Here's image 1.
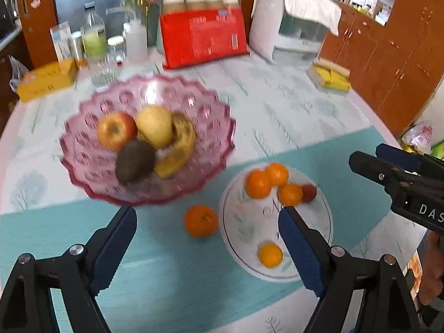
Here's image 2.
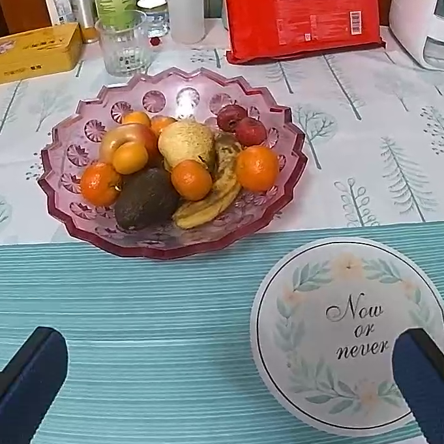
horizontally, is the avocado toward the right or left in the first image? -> Left.
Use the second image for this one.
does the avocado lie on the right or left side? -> Left.
